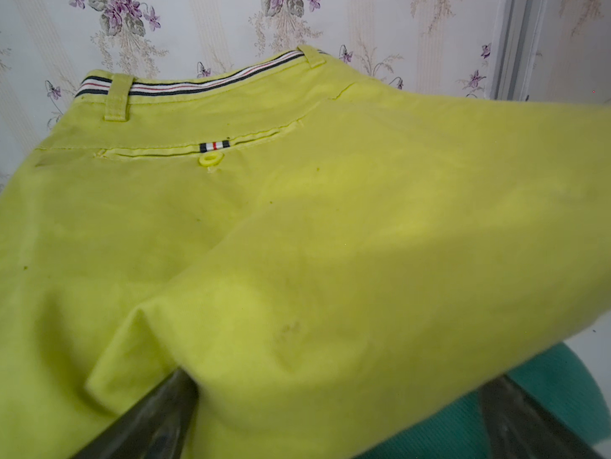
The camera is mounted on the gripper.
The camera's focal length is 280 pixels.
How far forward must the end effector still travel before its fingertips draw level with the striped waistband located at (x=95, y=84) in inches? Answer in JSON. Answer: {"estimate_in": 7.7}
Should the end effector go left or right so it's aligned with the striped waistband located at (x=95, y=84)? Answer in JSON. Answer: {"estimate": "left"}
